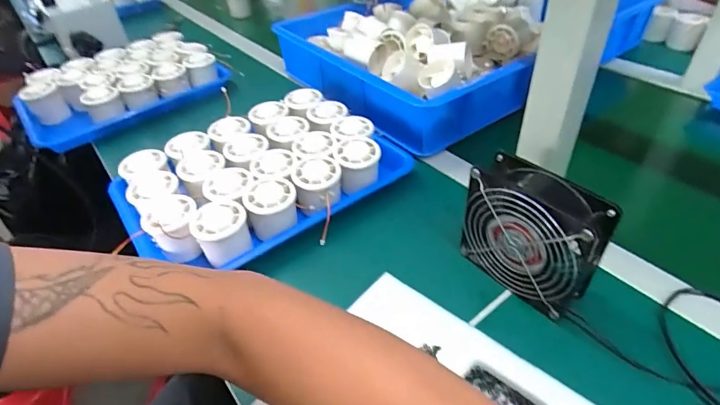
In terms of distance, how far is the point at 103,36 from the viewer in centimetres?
93.6

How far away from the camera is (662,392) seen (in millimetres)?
339

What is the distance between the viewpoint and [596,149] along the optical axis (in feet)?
2.78

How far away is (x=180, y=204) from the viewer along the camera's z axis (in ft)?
1.53

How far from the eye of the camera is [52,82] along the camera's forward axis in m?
0.75

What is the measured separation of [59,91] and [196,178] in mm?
455

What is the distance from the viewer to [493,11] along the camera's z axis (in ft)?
2.40

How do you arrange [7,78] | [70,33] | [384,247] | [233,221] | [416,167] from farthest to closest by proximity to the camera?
[7,78] > [70,33] > [416,167] > [384,247] > [233,221]

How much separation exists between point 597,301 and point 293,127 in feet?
1.33

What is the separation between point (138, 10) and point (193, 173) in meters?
0.95

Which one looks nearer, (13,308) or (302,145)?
(13,308)

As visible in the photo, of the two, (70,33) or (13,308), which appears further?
(70,33)

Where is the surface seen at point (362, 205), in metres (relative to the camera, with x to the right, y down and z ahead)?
(0.003, 0.004, 0.517)

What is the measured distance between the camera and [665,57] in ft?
2.90

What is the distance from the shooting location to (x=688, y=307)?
0.39 metres

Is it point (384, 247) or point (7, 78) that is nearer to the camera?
point (384, 247)

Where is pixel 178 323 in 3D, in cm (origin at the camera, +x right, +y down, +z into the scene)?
(-10.1, 6.7, 23.3)

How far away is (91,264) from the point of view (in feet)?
0.74

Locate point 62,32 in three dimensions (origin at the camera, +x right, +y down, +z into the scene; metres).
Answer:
(-0.666, -0.381, 0.946)

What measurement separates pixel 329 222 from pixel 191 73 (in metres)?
0.44

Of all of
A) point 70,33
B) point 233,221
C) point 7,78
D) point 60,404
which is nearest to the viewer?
point 233,221

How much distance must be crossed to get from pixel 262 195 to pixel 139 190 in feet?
0.50

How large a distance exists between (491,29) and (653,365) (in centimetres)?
54.0
